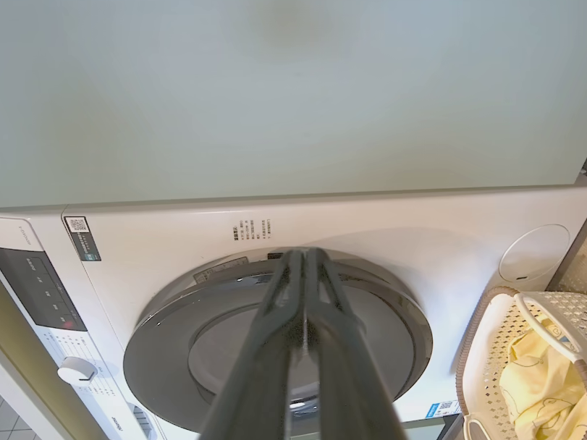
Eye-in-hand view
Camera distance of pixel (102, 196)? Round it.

Close to 37 cm.

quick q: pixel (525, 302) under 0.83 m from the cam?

Yes.

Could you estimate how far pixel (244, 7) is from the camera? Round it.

Depth: 29 cm.

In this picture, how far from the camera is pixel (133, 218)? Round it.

39 cm, roughly.

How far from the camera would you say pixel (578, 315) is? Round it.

It's about 43 cm away.

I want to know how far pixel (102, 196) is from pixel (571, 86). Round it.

The distance is about 51 cm.

